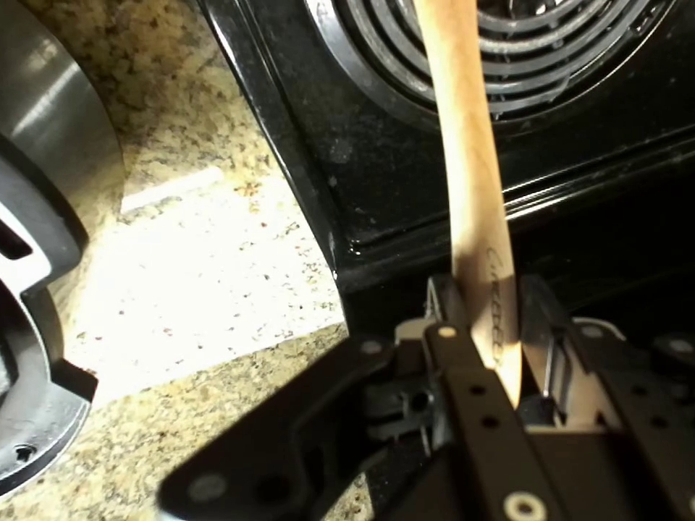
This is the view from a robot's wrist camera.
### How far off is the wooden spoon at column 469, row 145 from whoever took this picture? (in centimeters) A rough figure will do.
15 cm

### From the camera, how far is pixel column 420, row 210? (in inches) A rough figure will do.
14 in

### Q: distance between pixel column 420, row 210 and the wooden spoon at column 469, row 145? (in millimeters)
213 mm

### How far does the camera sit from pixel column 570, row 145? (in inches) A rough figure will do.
14 in

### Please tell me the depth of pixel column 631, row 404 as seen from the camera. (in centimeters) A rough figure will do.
9 cm

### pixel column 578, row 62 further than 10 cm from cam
yes

